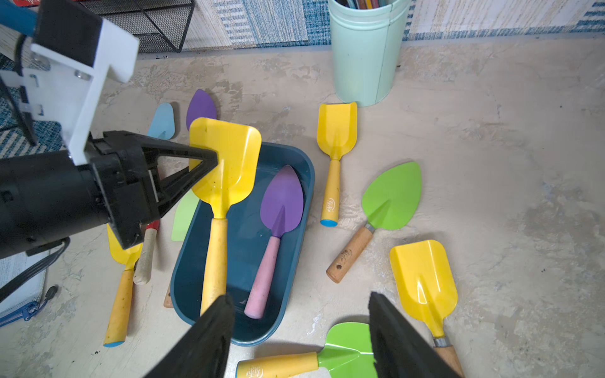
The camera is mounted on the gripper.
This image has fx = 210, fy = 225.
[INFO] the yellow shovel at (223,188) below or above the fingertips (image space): above
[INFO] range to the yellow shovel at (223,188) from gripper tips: 170 millimeters
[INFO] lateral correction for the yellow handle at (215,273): left
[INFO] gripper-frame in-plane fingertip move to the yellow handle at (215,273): 86 millimeters to the left / 82 millimeters down
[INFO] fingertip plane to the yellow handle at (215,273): 94 millimeters
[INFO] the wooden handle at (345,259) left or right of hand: right
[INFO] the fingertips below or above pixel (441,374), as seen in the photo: above
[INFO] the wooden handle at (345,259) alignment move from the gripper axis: 61 millimeters to the right / 121 millimeters down
